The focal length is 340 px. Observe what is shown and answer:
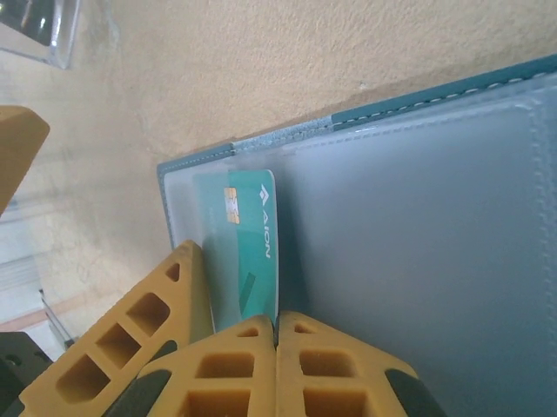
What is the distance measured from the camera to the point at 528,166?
0.170ft

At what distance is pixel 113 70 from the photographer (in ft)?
0.556

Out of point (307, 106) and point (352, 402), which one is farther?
point (307, 106)

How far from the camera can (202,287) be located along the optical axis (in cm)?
11.9

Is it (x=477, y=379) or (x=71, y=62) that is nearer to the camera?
(x=477, y=379)

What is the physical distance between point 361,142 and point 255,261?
45 millimetres

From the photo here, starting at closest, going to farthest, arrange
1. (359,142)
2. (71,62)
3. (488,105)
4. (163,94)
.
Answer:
(488,105) → (359,142) → (163,94) → (71,62)

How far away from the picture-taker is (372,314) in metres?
0.083

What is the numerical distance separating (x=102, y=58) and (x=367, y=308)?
178mm

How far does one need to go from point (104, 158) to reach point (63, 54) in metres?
0.071

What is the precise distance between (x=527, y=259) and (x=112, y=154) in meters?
0.200

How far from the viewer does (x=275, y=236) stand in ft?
0.289

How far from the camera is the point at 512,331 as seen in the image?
62 millimetres

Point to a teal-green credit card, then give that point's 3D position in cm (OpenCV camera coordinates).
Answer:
[248,252], at (-0.8, 1.3, 10.0)

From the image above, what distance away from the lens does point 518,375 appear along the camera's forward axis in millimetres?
63

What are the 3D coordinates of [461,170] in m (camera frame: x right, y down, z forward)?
(0.033, -0.006, 0.060)

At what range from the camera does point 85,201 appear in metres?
0.264

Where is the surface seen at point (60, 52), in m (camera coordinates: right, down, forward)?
(-0.133, -0.095, 0.210)
